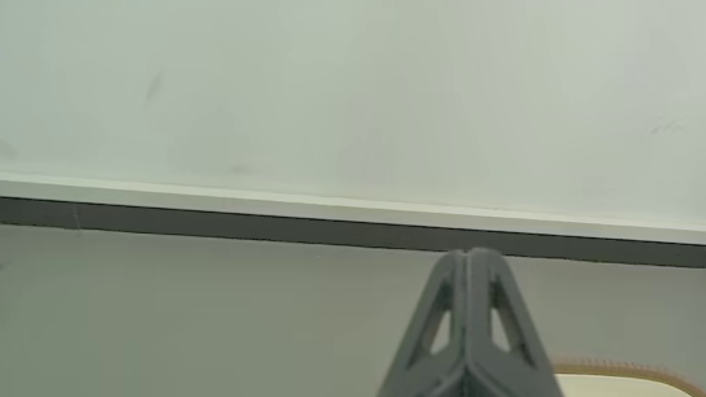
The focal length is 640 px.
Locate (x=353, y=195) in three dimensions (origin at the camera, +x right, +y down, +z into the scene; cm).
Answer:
(0.2, -0.3, 75.6)

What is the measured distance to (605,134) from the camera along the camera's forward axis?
707 millimetres

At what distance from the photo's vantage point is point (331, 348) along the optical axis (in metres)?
0.67

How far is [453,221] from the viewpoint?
0.77m

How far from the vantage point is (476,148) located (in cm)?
72.0

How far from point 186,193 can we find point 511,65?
38.3 cm

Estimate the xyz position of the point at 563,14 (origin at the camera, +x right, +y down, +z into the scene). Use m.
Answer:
(0.212, -0.186, 0.633)

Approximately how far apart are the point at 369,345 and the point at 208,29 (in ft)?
1.16

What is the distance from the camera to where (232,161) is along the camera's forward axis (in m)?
0.73

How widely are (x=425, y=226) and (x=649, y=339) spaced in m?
0.30

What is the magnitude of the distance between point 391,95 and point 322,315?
25.0 cm

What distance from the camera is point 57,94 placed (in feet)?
2.25

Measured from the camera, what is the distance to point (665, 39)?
2.106 ft

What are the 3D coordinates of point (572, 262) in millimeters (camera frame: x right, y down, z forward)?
(289, 84, 804)

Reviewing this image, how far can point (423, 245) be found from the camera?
2.608 feet

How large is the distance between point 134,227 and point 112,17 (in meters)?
0.24

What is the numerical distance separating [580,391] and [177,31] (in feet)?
1.63

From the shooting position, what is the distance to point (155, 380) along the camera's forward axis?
621 mm
